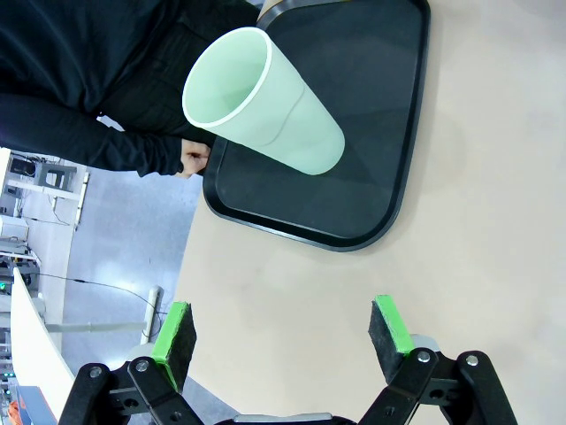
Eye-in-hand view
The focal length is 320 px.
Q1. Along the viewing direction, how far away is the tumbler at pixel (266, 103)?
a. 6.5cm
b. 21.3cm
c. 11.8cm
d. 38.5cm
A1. b

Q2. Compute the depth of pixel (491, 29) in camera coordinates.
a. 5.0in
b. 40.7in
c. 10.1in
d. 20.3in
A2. c

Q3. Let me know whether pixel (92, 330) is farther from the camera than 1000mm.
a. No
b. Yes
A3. b

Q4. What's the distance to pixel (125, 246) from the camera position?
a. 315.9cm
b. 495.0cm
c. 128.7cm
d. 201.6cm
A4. d

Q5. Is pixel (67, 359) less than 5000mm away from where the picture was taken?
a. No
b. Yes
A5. b

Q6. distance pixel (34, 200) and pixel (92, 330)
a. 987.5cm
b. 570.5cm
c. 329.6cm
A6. c

